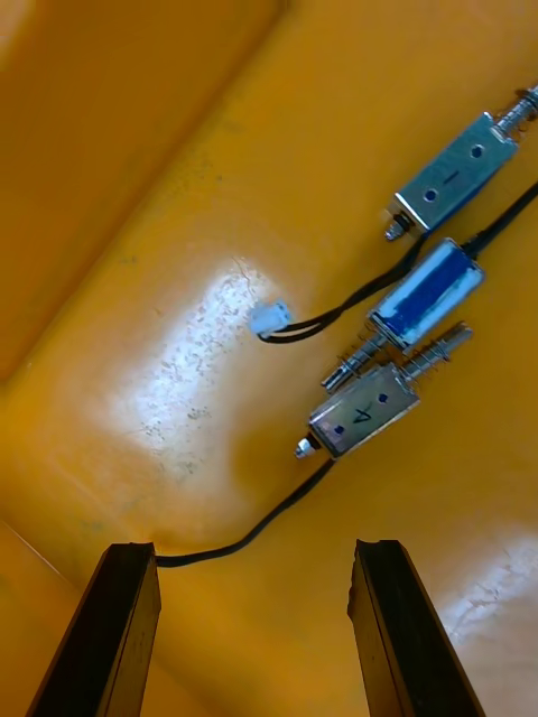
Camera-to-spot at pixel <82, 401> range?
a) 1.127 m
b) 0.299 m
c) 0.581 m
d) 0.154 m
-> d
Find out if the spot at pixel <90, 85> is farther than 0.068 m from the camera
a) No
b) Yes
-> b
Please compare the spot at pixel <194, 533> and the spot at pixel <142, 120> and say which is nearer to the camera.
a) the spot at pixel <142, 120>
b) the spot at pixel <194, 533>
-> a
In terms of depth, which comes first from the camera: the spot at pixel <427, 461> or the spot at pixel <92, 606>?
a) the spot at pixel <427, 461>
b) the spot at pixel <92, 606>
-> b
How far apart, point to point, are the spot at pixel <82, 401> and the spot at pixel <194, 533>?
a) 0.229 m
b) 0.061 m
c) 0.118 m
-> b
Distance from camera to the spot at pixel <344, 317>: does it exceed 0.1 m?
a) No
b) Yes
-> b
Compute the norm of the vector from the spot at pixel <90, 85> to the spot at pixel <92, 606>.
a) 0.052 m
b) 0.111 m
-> b
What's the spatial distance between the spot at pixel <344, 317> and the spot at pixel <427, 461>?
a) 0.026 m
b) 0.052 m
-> b
